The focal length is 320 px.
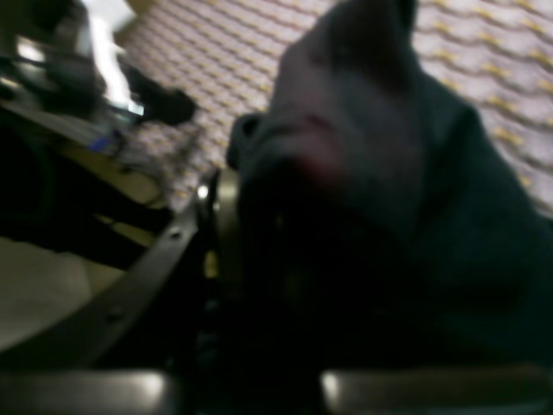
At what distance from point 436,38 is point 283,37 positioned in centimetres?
16.6

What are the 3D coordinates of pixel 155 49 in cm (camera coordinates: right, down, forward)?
(-19.8, -25.8, 50.0)

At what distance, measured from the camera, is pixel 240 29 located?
41.0 centimetres

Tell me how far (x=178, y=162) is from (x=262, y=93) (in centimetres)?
13.4

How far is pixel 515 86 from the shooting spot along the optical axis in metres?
0.23

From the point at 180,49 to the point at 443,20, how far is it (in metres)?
0.35

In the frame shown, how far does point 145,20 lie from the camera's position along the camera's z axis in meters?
0.55

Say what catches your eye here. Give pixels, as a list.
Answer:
- dark T-shirt [389, 191]

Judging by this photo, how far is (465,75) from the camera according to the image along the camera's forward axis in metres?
0.25

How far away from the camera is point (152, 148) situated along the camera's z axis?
0.42 m

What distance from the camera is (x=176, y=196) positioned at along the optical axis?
0.37m

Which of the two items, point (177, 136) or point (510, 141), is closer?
point (510, 141)

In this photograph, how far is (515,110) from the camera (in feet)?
0.76

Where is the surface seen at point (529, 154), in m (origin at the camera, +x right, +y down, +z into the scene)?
(0.163, -0.034, 0.218)

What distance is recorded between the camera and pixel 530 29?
0.24 metres

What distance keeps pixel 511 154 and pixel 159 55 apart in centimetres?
48.1

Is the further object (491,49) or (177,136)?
(177,136)
